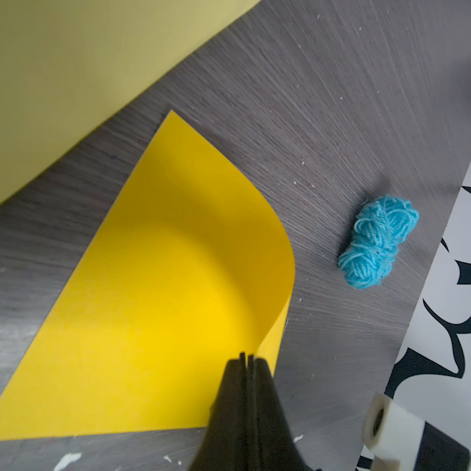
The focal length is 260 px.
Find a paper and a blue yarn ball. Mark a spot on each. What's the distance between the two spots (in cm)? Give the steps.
Paper: at (163, 306), depth: about 13.8 cm
Blue yarn ball: at (379, 245), depth: about 22.9 cm
Offset across the image: about 16.3 cm
Depth offset = 22.9 - 13.8 = 9.1 cm
Straight-line distance = sqrt(offset across the image^2 + depth offset^2) = sqrt(16.3^2 + 9.1^2) = 18.7 cm
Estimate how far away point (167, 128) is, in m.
0.119
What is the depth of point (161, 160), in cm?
12.0
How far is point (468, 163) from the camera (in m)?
0.492
